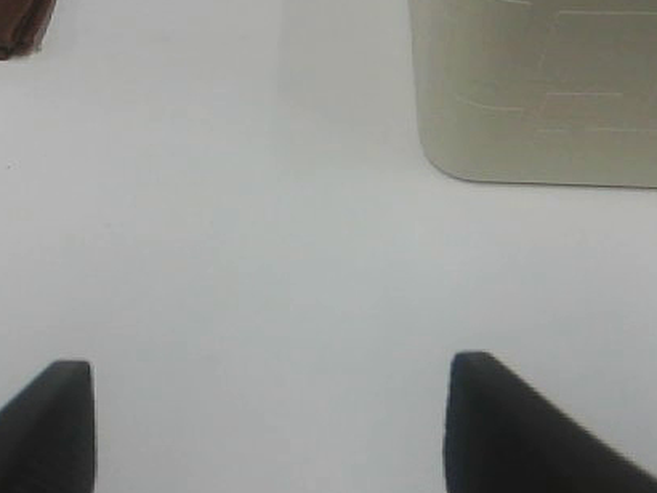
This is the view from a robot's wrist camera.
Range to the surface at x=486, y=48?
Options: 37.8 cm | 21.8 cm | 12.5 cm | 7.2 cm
37.8 cm

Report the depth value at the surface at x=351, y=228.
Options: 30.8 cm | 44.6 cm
44.6 cm

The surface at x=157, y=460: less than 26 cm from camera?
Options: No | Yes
No

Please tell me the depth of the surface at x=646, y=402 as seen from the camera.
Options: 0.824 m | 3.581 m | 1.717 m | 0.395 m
0.395 m

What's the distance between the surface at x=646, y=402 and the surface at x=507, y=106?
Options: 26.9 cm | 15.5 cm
15.5 cm

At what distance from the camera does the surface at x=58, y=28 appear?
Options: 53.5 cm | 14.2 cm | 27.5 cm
53.5 cm

